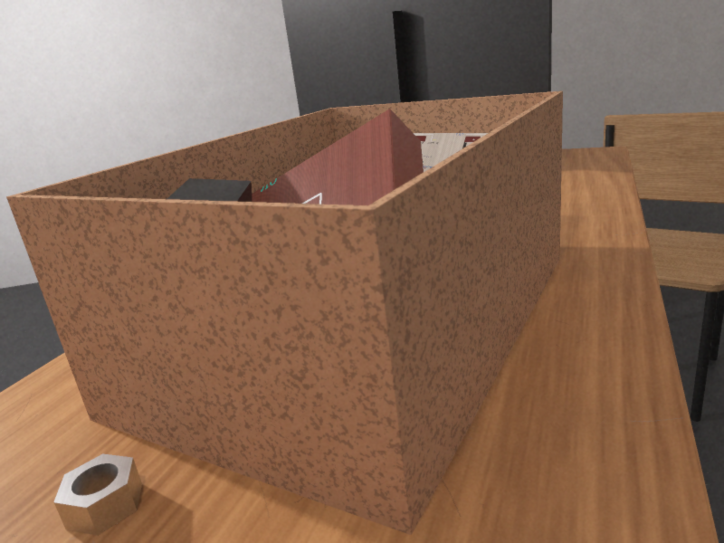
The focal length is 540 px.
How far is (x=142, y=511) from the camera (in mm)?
309

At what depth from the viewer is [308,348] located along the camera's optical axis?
0.842 feet

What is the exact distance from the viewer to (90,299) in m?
0.33

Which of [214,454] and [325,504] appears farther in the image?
[214,454]

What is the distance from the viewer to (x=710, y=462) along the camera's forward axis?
58.40 inches

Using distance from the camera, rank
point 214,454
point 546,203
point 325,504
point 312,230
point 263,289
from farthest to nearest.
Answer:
point 546,203
point 214,454
point 325,504
point 263,289
point 312,230

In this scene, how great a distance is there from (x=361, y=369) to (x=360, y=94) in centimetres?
85.7

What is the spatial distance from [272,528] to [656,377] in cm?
26.7

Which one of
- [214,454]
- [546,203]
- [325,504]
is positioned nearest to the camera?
[325,504]

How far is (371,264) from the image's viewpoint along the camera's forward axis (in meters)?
0.22

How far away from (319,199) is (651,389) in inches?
10.24

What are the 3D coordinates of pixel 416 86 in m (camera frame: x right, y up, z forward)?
(0.093, 0.314, 0.920)

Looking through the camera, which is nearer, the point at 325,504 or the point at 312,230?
the point at 312,230

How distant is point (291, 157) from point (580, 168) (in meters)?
0.56

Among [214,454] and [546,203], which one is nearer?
[214,454]

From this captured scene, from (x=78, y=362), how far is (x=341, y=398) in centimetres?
21.9

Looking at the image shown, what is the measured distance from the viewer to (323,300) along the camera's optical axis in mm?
240

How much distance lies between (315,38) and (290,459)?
3.057 ft

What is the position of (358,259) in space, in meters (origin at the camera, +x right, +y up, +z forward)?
(-0.001, 0.005, 0.221)

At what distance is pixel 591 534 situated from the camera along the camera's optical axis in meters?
0.26

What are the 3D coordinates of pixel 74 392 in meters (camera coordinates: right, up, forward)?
(-0.233, -0.098, 0.440)

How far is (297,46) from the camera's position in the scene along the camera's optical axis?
1.09 meters

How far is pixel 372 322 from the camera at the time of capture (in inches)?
9.09
